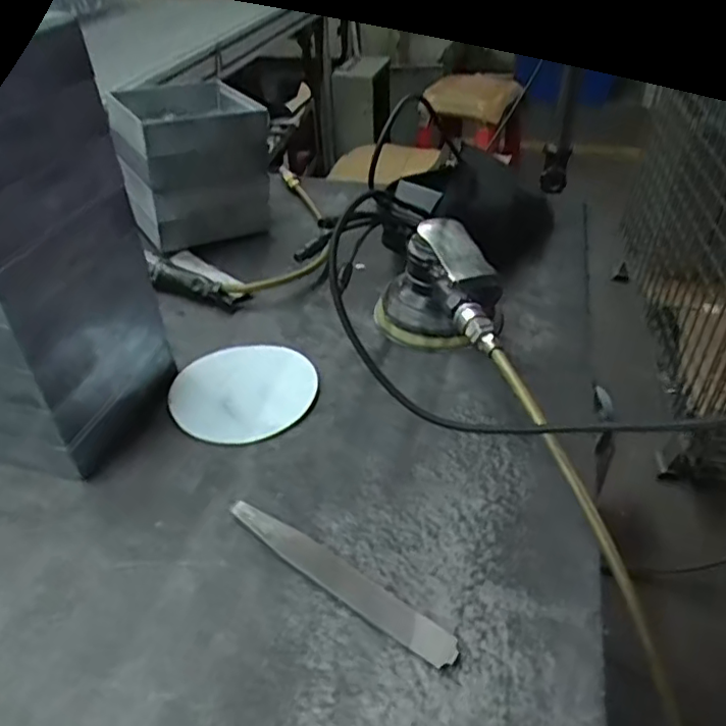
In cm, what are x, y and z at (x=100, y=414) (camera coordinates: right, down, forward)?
(-18.7, 3.7, 44.6)

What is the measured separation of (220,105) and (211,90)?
20mm

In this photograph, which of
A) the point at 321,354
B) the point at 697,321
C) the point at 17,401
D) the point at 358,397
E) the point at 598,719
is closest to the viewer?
the point at 598,719

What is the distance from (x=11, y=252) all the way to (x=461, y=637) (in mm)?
332

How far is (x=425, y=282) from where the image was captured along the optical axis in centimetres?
54.1

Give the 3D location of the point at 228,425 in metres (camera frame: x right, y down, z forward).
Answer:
(-0.105, 0.049, 0.488)

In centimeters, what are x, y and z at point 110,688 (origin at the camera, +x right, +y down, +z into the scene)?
(-13.3, 17.1, 32.9)

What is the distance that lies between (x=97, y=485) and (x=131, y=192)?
0.393m

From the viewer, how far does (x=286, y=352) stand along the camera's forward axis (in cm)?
54.9

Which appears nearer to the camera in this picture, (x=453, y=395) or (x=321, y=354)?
(x=453, y=395)

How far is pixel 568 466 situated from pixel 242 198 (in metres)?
0.477

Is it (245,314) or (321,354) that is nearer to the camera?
(321,354)

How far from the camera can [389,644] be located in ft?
1.126

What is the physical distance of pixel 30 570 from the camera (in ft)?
1.263

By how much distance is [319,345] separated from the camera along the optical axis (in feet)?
1.863

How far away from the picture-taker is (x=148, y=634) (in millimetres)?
352

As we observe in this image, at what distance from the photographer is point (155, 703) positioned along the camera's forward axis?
1.056ft

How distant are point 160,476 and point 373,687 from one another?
213mm

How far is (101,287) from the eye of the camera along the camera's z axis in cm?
43.8

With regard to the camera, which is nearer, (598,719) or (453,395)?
(598,719)

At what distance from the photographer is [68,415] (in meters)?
0.416

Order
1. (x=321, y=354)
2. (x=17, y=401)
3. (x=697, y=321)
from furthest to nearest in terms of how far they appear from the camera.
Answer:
(x=697, y=321), (x=321, y=354), (x=17, y=401)

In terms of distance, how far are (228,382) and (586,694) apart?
1.122 ft
